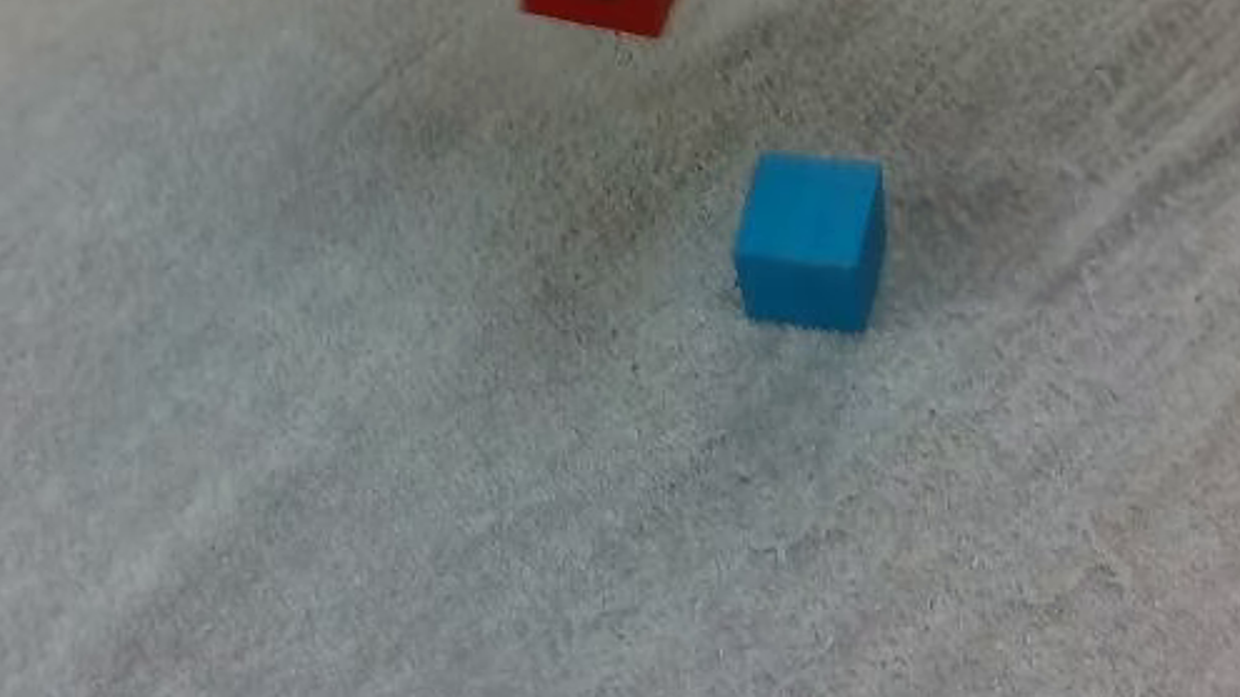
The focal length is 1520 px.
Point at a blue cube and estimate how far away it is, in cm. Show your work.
Position in the image: (811, 241)
Opposite edges: (802, 326), (819, 157)
Apparent size = √((819 - 802)² + (326 - 157)²) = 170 px
Physical size ≈ 5.5 cm
Depth = focal length · physical size / apparent size = 1520 · 5.5 / 170 = 49.2 cm
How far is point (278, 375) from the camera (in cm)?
52.1
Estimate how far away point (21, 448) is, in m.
0.52
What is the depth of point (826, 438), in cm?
47.7
